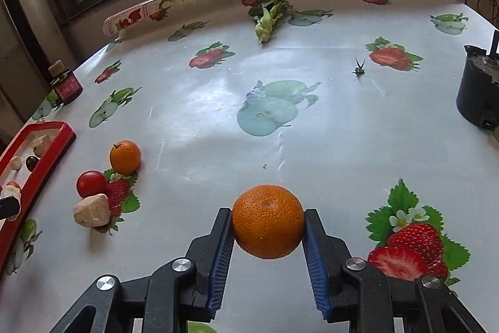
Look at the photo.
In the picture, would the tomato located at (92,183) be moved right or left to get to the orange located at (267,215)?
right
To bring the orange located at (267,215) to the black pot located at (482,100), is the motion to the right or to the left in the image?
right
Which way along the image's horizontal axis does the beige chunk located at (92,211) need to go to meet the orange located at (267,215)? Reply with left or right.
right
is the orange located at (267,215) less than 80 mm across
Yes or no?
Yes.
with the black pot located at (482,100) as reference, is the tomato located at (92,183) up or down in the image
down
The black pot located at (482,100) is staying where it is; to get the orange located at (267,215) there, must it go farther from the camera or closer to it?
farther
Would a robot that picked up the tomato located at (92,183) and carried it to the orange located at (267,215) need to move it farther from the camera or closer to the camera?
closer
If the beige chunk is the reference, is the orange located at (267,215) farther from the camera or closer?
closer
